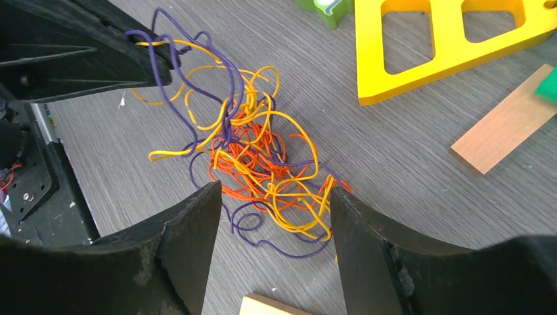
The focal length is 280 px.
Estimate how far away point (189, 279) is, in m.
0.097
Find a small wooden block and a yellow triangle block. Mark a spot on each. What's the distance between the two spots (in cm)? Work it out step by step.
Small wooden block: pixel (525, 111), depth ≈ 17.1 cm
Yellow triangle block: pixel (459, 55), depth ≈ 19.0 cm
Gap across the image ≈ 5.0 cm
Depth gap = 19.0 - 17.1 = 1.9 cm
Distance = √(gap across the image² + depth gap²) = √(5.0² + 1.9²) = 5.3 cm
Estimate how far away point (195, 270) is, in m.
0.104
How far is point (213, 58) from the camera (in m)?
0.292
